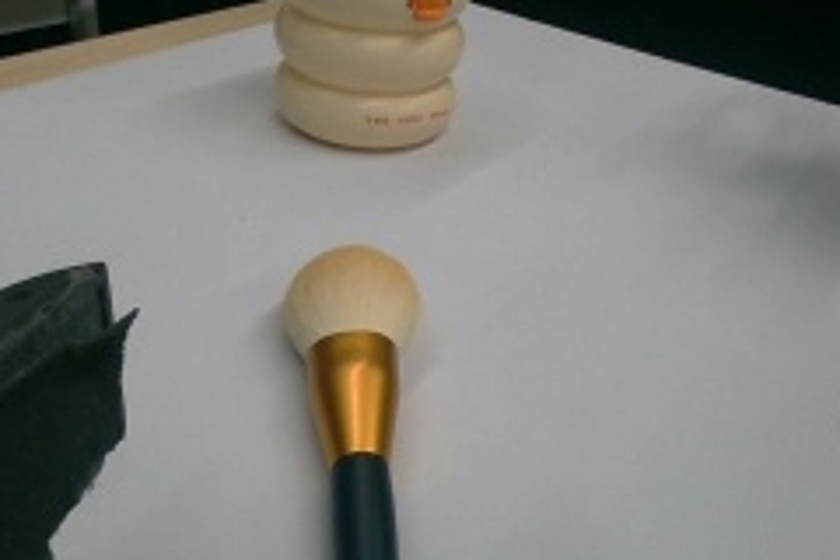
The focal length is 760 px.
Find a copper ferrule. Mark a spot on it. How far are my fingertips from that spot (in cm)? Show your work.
Where the fingertips would meet: at (489, 285), depth ≈ 11.2 cm
Copper ferrule: at (355, 355), depth ≈ 23.4 cm
Forward = object depth − fingertip depth = 23.4 − 11.2 = 12.2 cm
Right of the fingertips ≈ -3.0 cm
Down from the fingertips ≈ 2.9 cm
Total distance = √(forward² + right² + down²) = √(12.2² + (-3.0)² + 2.9²) = 12.9 cm
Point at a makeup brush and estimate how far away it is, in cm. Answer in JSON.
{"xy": [351, 309], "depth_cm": 24.7}
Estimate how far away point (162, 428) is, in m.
0.232
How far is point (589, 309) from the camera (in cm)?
30.8
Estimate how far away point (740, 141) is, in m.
0.481
